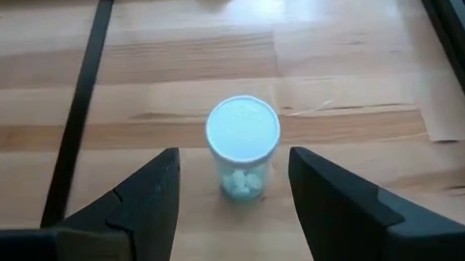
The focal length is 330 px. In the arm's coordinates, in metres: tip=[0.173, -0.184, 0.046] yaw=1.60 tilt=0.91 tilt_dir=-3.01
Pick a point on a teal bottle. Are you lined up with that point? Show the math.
Teal bottle: pixel (242, 146)
Going straight down, the gripper lands at: (242, 163)
Gap right in the picture ≈ 0.001 m
Gap up in the picture ≈ 0.006 m
Picture right, in the arm's axes = (cos(yaw), sin(yaw)) = (cos(1.60), sin(1.60)) = (-0.029, 1.000)
Picture up, in the arm's axes = (-sin(yaw), cos(yaw)) = (-1.000, -0.029)
Move = gap right * picture right + gap up * picture up = 0.001 * (-0.029, 1.000) + 0.006 * (-1.000, -0.029) = (-0.006, 0.001) m
Goal = tip + move = (0.173, -0.184) + (-0.006, 0.001) = (0.167, -0.183) m
Distance to move = sqrt((-0.006)^2 + 0.001^2) = 0.006 m
Lined up (within 0.02 m)? 0.006 < 0.02, so yes
